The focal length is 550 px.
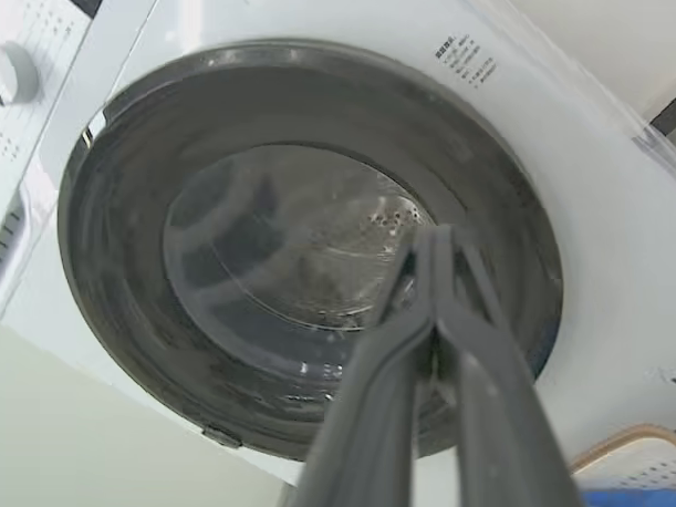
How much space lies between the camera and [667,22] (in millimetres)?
881

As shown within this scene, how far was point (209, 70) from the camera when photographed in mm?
428

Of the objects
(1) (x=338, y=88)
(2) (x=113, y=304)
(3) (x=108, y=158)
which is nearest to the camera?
(1) (x=338, y=88)

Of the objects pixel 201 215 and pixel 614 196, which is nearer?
pixel 614 196

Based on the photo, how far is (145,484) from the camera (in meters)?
1.381

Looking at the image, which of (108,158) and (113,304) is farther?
(113,304)

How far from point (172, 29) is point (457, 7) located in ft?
0.770

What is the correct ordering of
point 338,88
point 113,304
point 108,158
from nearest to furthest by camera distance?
1. point 338,88
2. point 108,158
3. point 113,304

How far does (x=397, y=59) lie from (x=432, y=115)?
2.36 inches

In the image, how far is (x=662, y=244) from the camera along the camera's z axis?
1.577 feet

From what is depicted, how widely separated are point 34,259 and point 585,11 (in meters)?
0.925

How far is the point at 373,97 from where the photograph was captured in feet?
1.364

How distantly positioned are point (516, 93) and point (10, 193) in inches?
19.79

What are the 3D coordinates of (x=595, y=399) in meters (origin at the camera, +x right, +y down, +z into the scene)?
(0.295, 0.169, 0.604)

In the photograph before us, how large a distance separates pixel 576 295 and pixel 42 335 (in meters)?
0.599

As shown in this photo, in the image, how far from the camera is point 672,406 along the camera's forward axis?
59.3cm

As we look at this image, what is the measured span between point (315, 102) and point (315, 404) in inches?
14.70

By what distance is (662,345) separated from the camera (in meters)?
0.547

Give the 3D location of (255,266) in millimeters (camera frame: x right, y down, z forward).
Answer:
(-90, 12, 627)

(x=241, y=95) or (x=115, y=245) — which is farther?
(x=115, y=245)

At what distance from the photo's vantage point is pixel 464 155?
0.432 meters

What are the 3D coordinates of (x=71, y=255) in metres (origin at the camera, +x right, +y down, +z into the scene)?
(-0.254, -0.001, 0.569)

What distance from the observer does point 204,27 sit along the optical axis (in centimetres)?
45.3
